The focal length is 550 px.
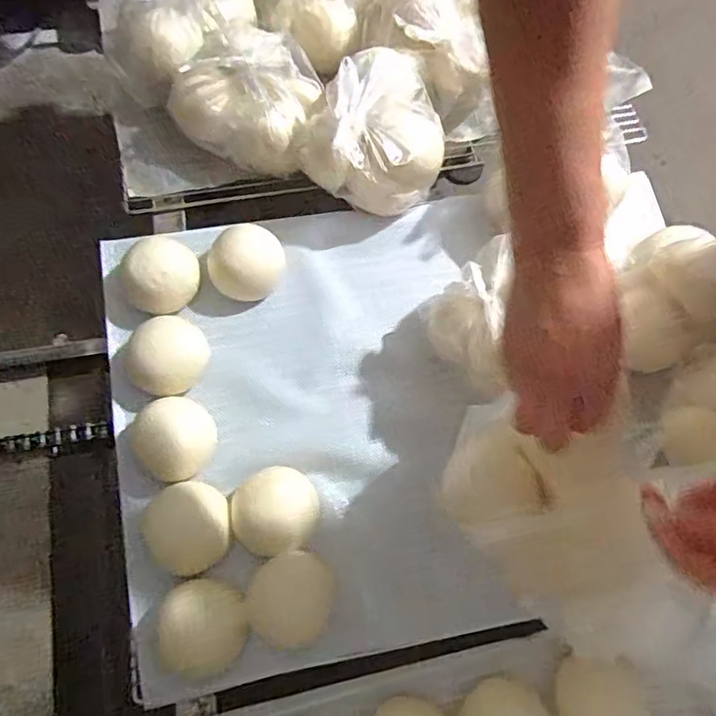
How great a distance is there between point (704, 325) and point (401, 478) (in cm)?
34.9

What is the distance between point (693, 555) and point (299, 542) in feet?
1.205

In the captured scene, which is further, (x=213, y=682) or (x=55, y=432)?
(x=55, y=432)

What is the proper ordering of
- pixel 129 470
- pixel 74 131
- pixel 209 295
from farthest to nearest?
pixel 74 131 > pixel 209 295 > pixel 129 470

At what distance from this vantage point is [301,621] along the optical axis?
1.783 feet

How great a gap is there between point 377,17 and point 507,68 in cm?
49.9

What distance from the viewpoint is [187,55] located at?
0.664m

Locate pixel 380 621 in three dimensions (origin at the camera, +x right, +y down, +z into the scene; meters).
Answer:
(0.022, 0.258, 0.544)

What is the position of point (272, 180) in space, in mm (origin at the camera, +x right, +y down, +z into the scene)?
(-110, -228, 712)

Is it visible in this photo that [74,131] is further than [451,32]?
Yes

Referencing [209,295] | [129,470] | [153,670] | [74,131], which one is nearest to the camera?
[153,670]

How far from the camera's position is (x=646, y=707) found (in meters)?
0.531

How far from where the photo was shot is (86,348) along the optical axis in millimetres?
649

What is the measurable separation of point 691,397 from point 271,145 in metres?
0.547

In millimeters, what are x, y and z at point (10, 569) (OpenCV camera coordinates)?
(-374, 228, 597)

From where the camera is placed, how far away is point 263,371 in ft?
2.098

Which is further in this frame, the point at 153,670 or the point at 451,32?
the point at 451,32

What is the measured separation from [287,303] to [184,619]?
0.352 m

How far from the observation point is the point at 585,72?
29.4 cm

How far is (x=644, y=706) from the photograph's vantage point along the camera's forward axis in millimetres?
531

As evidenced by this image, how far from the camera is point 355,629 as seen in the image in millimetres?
541

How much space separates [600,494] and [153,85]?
2.258ft

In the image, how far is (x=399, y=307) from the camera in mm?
672
